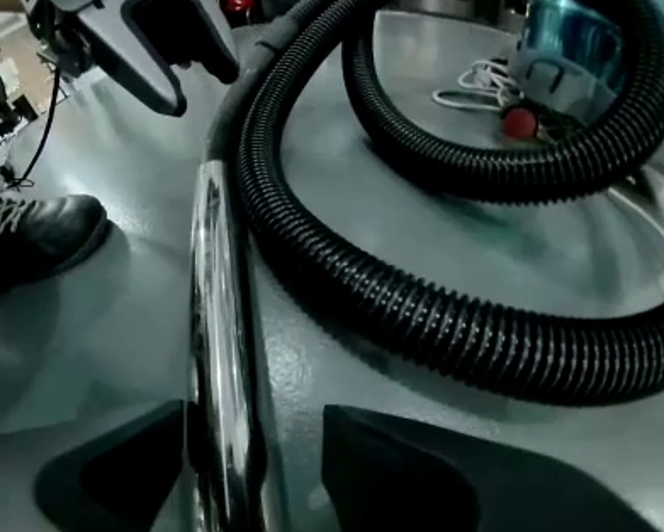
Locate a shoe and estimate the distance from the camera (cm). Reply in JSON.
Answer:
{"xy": [26, 232], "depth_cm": 14.4}

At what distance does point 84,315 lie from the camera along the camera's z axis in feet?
0.45

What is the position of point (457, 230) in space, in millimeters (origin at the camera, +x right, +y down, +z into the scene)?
(100, -28, 208)

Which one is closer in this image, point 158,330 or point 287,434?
point 287,434

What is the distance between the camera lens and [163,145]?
11.77 inches

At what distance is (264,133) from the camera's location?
222 millimetres

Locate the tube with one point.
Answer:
[255, 434]

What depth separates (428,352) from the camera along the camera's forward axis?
134 millimetres

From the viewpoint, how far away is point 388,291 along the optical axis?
0.474ft

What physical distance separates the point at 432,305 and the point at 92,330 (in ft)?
0.76

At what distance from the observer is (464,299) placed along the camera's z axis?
0.14m

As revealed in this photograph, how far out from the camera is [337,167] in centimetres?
25.2

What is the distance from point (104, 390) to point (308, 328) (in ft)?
0.46

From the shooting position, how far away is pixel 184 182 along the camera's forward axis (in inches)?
9.42

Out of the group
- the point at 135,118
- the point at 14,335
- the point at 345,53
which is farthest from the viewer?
the point at 135,118

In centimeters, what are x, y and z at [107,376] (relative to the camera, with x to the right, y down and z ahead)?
(-14.2, 7.4, 11.6)

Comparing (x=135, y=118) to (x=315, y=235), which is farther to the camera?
(x=135, y=118)

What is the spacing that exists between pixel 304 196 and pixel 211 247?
0.10 meters

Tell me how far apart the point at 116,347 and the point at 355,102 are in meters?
0.32
